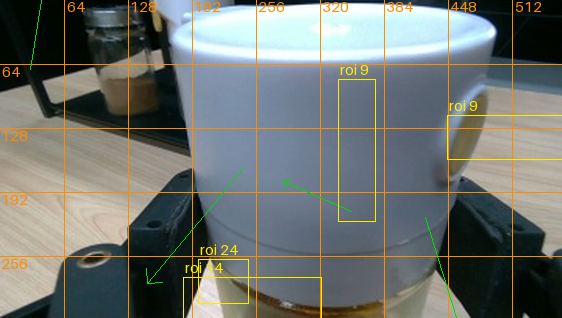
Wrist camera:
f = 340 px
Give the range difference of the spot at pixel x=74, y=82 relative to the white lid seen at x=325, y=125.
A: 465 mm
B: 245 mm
A: 465 mm
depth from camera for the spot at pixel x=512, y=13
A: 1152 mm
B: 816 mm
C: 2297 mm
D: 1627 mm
D: 1627 mm
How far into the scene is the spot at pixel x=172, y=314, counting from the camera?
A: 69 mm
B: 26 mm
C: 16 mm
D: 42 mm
A: 69 mm
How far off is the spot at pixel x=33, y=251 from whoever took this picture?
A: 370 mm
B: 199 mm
B: 199 mm
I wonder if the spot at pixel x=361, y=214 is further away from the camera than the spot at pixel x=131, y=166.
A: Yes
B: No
B: No
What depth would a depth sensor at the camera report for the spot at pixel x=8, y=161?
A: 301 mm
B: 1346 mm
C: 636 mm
A: 301 mm
